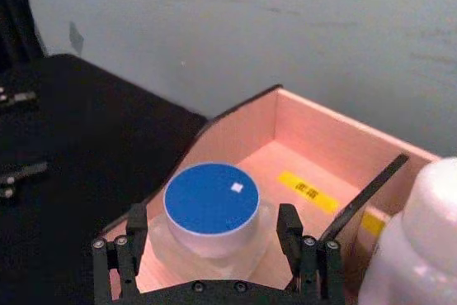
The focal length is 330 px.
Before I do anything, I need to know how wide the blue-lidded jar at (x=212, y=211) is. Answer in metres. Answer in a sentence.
In reality, the blue-lidded jar at (x=212, y=211) is 0.043 meters wide.
